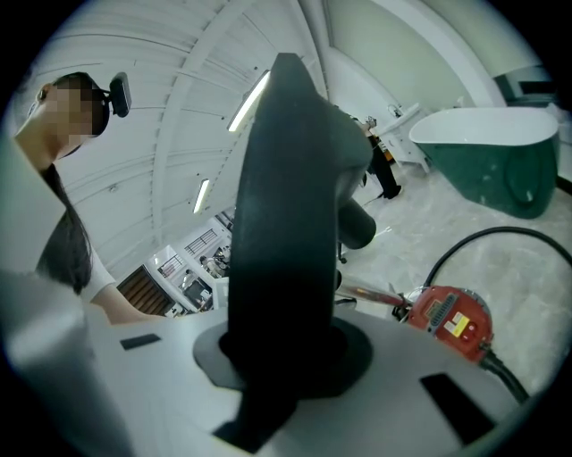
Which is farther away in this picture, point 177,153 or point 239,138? Point 239,138
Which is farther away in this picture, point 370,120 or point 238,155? Point 238,155
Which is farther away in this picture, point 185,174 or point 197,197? Point 197,197
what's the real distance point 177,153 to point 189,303 Approximately 3.72m
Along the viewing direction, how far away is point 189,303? Approximately 3.02m
